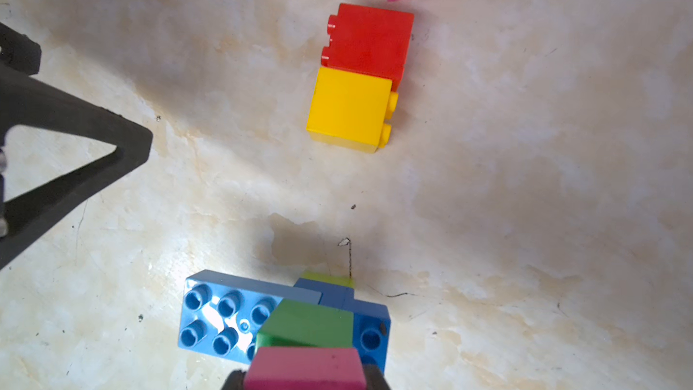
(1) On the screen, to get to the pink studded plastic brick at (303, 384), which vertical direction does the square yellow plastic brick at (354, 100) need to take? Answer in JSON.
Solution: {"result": "down"}
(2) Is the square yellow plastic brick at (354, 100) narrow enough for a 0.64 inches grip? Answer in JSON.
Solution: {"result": false}
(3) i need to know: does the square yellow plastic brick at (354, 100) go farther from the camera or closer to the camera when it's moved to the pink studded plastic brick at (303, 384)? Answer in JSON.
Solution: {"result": "closer"}
